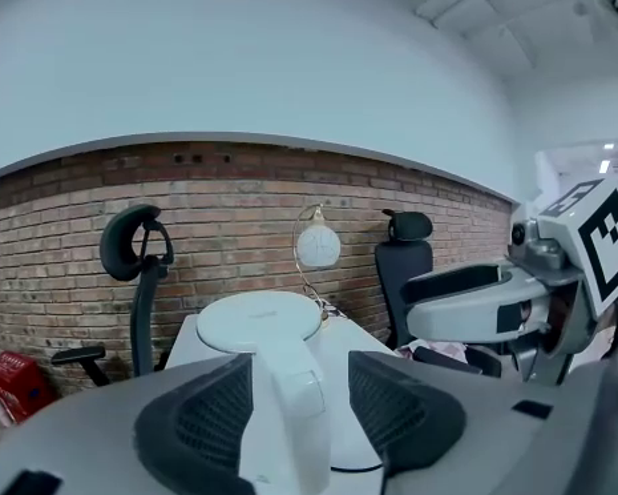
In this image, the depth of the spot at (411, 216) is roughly 904 millimetres.
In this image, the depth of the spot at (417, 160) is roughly 949 millimetres.
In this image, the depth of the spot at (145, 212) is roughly 377 millimetres.
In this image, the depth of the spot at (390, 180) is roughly 1051 millimetres.
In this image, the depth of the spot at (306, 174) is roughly 871 millimetres.
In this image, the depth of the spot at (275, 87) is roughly 654 millimetres.
